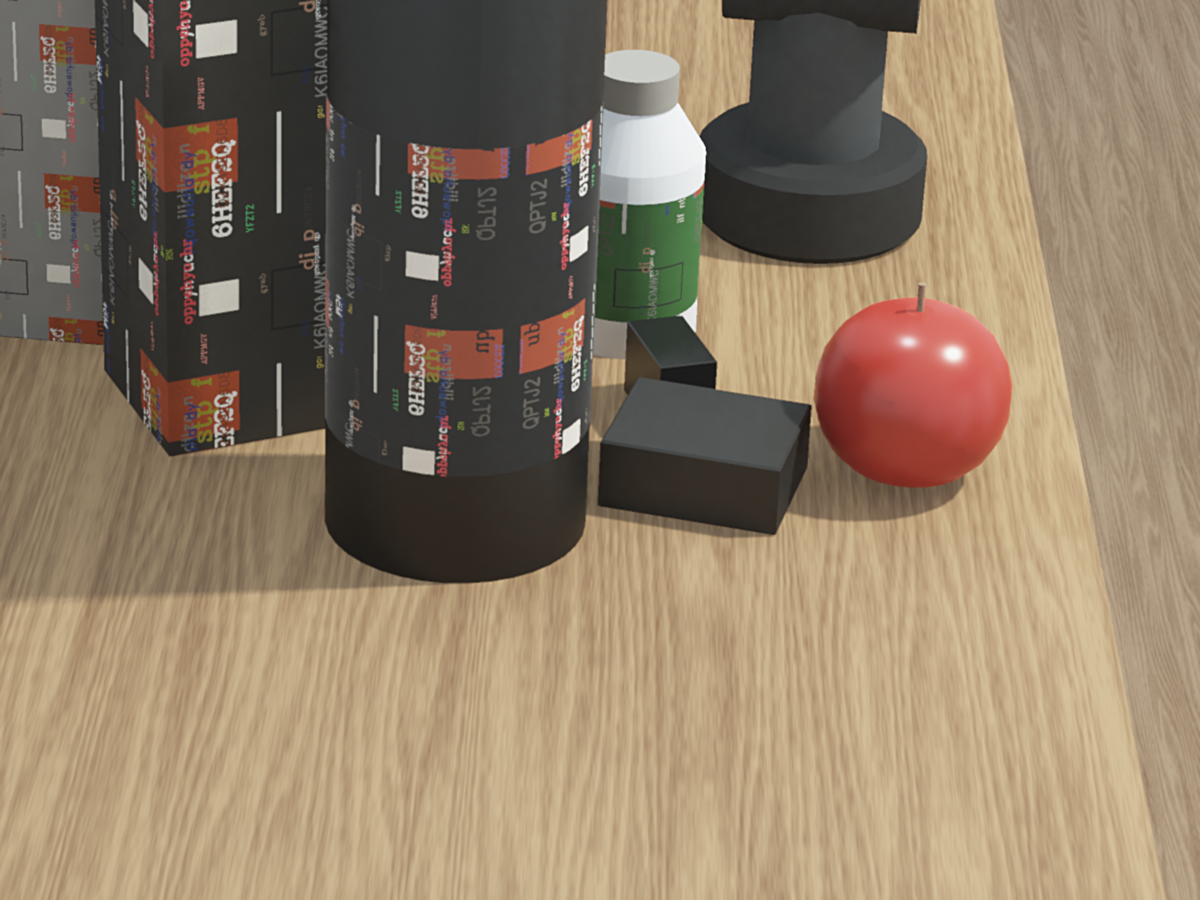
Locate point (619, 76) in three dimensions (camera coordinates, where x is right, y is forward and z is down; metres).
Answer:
(0.007, 1.368, -0.133)

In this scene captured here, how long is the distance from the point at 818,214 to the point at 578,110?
0.932 ft

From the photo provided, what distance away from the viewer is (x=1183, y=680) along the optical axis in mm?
2964

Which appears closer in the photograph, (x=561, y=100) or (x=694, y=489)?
(x=561, y=100)

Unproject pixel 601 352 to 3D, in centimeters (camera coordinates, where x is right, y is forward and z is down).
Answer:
(0.1, 140.5, -3.6)

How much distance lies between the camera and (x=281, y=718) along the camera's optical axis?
1.18 meters

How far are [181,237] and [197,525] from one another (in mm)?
97

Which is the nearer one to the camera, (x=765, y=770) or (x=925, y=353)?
(x=765, y=770)

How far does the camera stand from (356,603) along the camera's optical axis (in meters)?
1.25

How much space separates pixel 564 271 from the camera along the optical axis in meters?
1.22

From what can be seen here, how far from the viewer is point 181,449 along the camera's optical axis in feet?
4.35

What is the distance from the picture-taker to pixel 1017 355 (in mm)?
1420

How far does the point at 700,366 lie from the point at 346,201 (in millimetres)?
180

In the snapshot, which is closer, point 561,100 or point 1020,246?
point 561,100

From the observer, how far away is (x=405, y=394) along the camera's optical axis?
1.23 metres

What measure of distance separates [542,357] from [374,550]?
90 millimetres

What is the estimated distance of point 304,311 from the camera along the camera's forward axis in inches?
52.06
